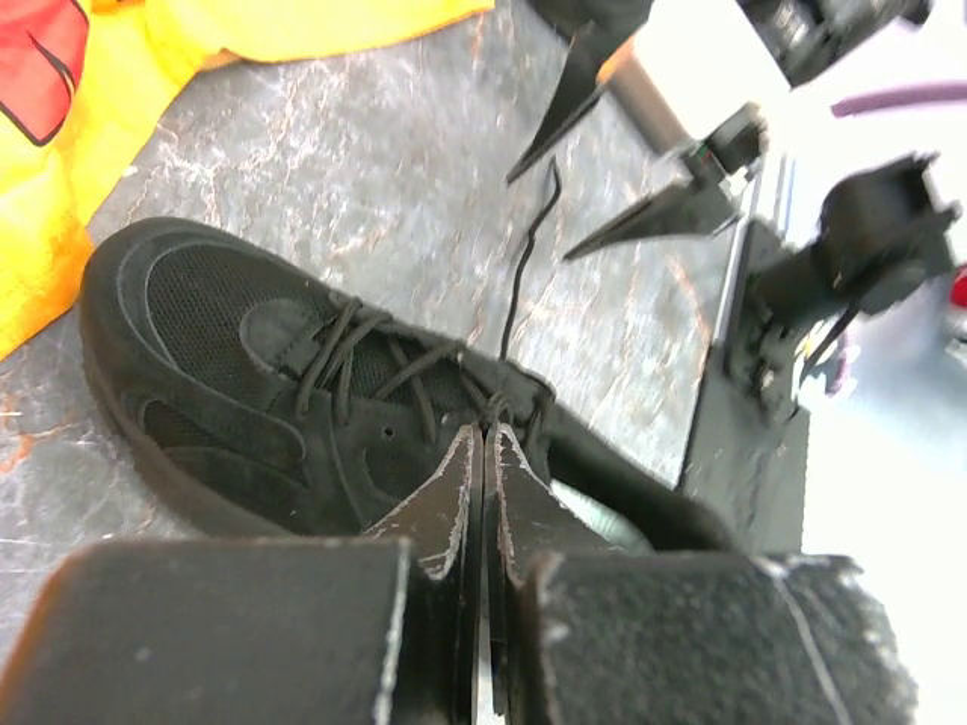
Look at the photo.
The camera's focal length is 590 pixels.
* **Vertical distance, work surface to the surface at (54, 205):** 0.036 metres
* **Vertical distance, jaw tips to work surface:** 0.146 metres
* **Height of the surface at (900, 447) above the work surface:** 0.000 metres
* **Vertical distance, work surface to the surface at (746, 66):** 0.193 metres
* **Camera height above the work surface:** 0.271 metres
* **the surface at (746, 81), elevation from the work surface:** 0.191 metres
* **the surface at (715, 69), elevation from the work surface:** 0.190 metres
